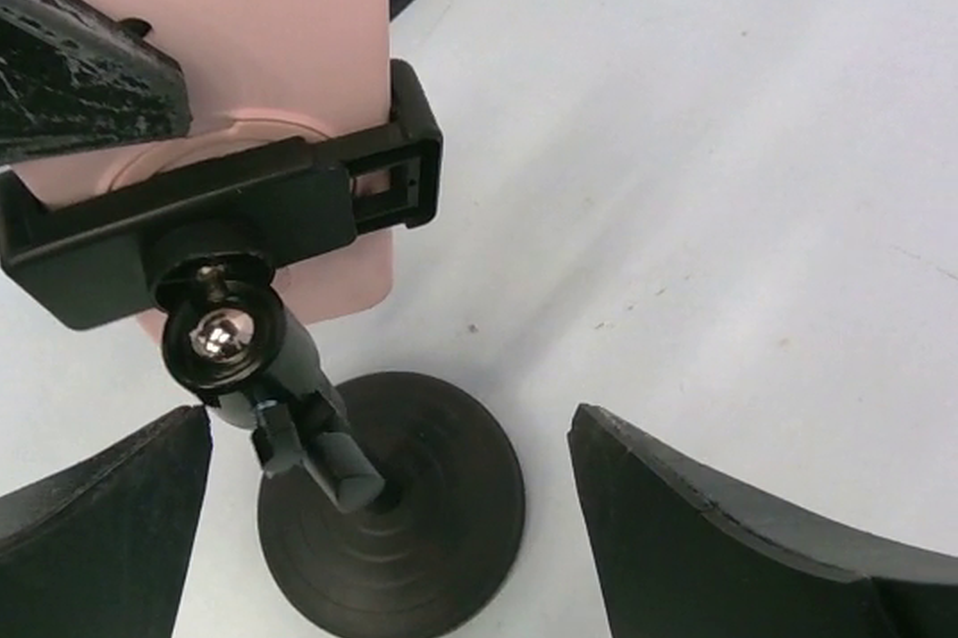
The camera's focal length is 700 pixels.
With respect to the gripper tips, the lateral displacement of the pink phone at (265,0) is 20 mm left.
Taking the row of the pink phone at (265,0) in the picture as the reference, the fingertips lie below it.
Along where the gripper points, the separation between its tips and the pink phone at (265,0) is 32 mm.
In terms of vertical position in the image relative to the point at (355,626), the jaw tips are further up.
